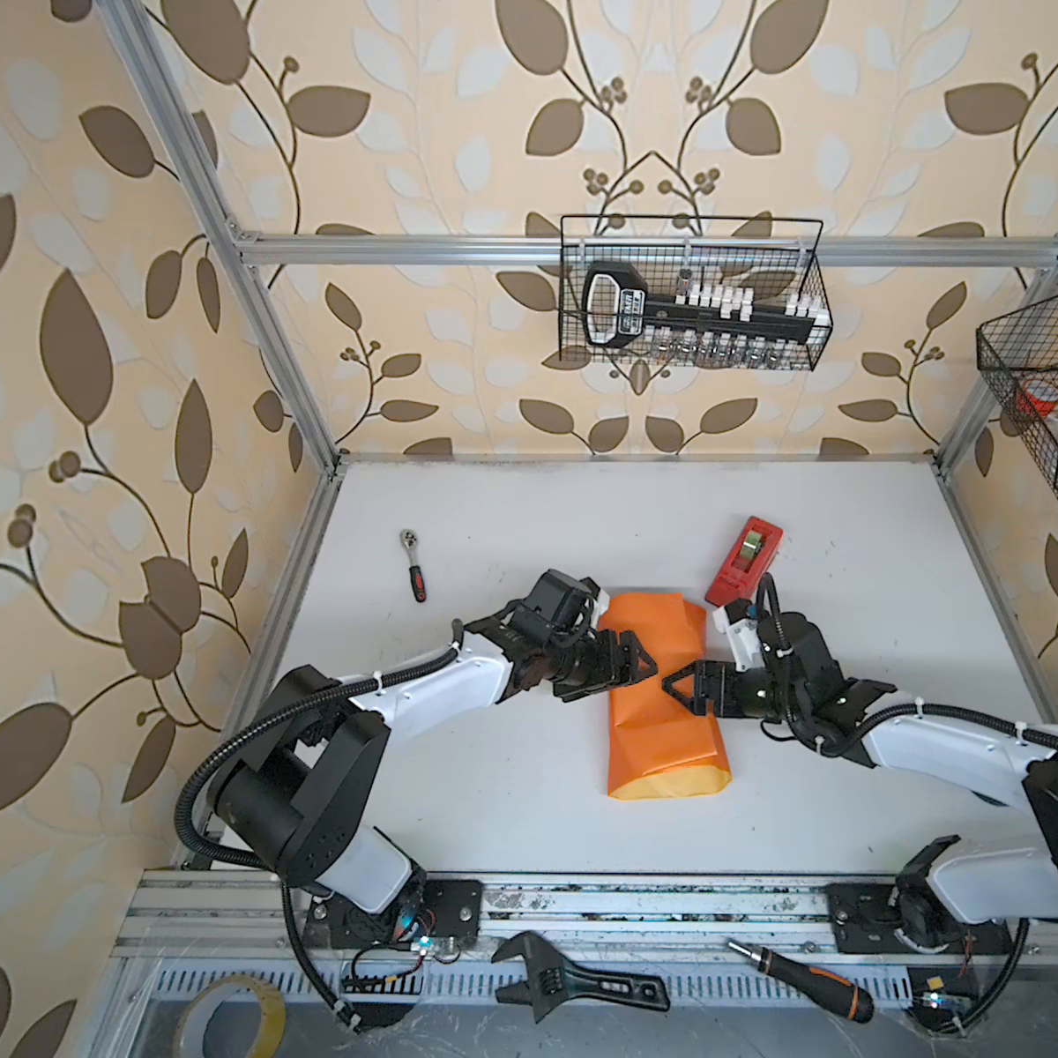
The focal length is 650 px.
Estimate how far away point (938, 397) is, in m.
1.151
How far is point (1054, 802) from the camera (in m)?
0.439
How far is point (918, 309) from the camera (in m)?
1.024
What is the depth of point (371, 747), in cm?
45.0
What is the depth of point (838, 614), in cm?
100.8
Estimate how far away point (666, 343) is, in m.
0.890
